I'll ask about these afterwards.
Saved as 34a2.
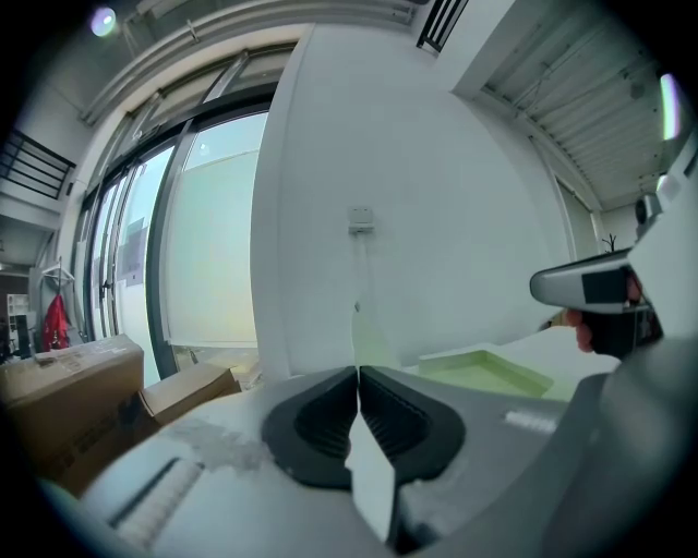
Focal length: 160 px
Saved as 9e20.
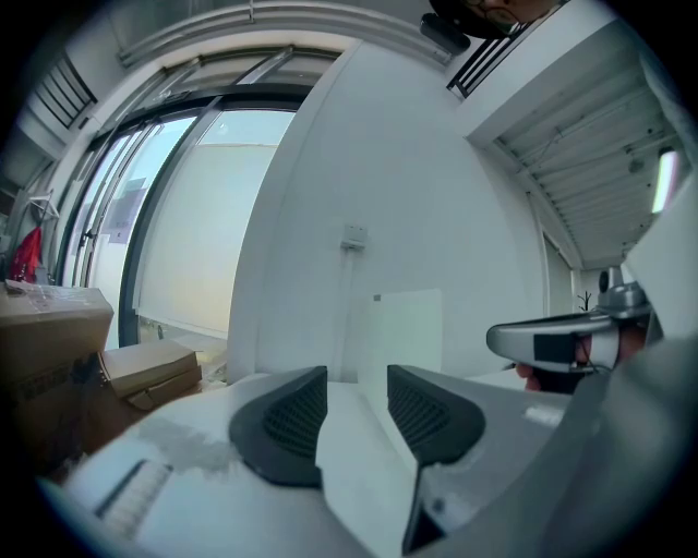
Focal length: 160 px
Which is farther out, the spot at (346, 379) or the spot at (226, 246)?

the spot at (226, 246)

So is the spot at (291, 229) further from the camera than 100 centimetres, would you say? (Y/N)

N

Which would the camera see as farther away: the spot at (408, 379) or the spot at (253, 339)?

the spot at (253, 339)

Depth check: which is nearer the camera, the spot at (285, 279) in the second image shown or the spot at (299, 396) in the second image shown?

the spot at (299, 396) in the second image shown

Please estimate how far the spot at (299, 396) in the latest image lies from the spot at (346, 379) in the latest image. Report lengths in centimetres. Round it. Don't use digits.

fifty-five centimetres

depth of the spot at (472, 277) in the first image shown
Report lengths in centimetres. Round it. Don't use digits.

fifty-nine centimetres

